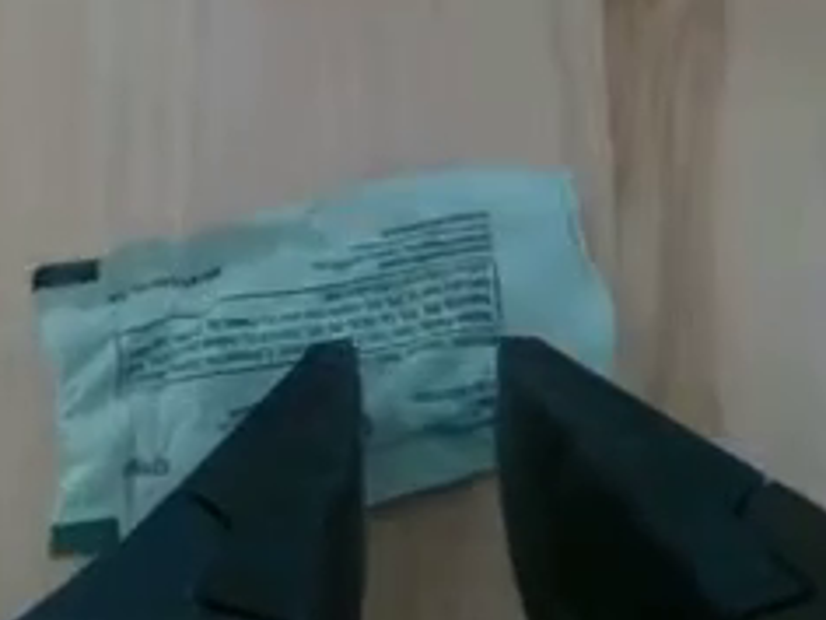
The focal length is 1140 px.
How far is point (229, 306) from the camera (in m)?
0.11
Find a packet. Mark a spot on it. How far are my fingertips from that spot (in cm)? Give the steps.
Where the fingertips would meet: pixel (419, 375), depth ≈ 11.0 cm
Packet: pixel (313, 324), depth ≈ 11.2 cm
Forward = object depth - fingertip depth = 11.2 - 11.0 = 0.2 cm
Right of the fingertips ≈ -1.0 cm
Down from the fingertips ≈ -0.5 cm
Total distance = √(forward² + right² + down²) = √(0.2² + (-1.0)² + (-0.5)²) = 1.1 cm
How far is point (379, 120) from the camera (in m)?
0.13
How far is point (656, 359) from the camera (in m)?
0.11
